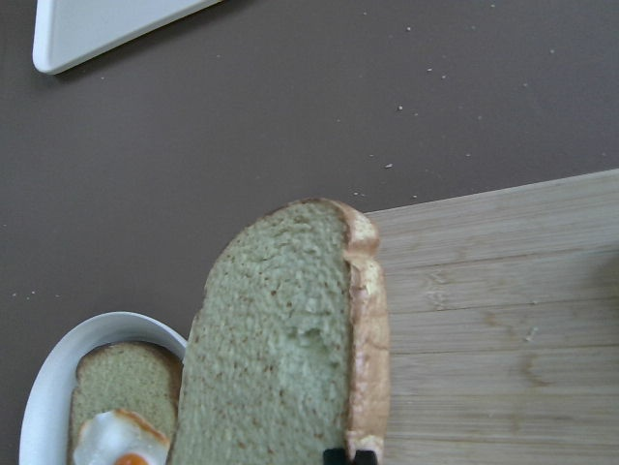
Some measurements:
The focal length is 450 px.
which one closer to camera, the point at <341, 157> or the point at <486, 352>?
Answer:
point at <486, 352>
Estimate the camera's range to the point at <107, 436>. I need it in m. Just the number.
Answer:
0.305
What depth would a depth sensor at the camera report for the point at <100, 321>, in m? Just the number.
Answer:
0.350
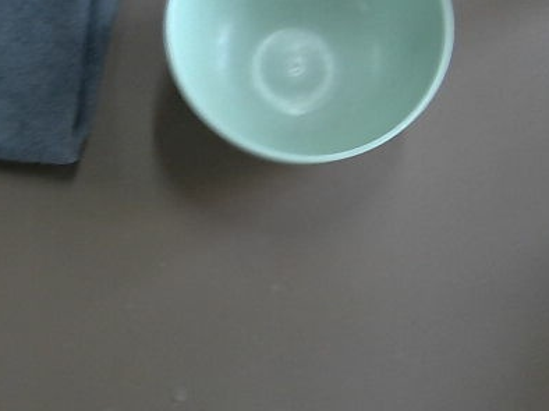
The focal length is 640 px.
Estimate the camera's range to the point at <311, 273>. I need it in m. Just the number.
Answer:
0.340
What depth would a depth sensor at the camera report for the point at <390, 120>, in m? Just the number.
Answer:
0.307
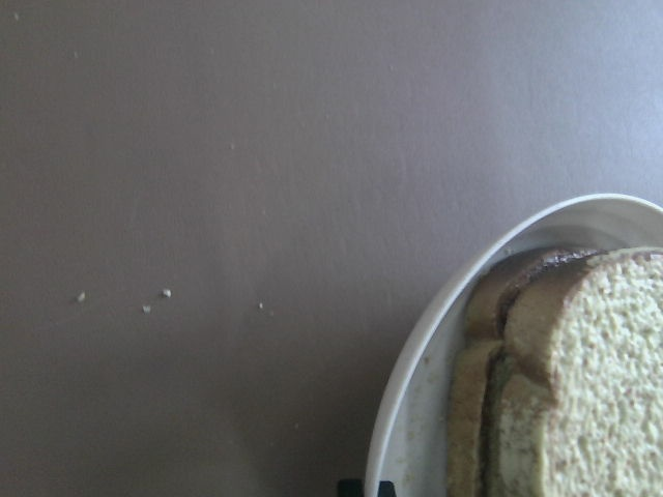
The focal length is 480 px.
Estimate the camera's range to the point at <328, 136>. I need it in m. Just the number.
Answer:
0.204
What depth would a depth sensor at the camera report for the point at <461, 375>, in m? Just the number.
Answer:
0.170
